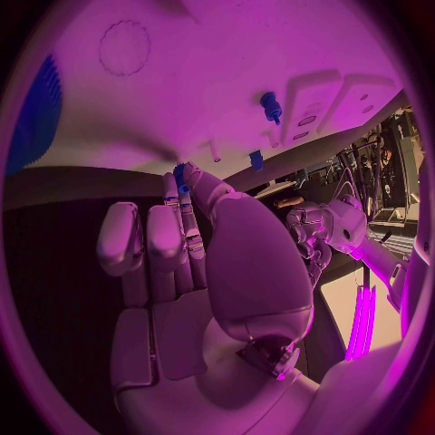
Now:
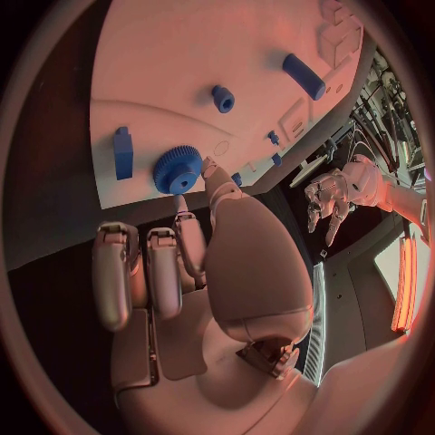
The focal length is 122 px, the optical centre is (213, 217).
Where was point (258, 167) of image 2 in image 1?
[225, 158]
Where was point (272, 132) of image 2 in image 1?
[272, 99]
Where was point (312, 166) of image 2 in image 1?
[279, 186]
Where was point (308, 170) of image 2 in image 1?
[274, 190]
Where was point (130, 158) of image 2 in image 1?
moved
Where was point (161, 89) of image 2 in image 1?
out of view
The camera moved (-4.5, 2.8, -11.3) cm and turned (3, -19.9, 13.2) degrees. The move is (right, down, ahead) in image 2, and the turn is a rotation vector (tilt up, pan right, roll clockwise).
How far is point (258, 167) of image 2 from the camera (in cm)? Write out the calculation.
In image 1: (225, 158)
Lens distortion: too large to triangulate
Depth ≈ 29.0 cm
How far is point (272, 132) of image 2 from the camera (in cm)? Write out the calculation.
In image 1: (272, 99)
Lens distortion: too large to triangulate
Depth ≈ 17.7 cm
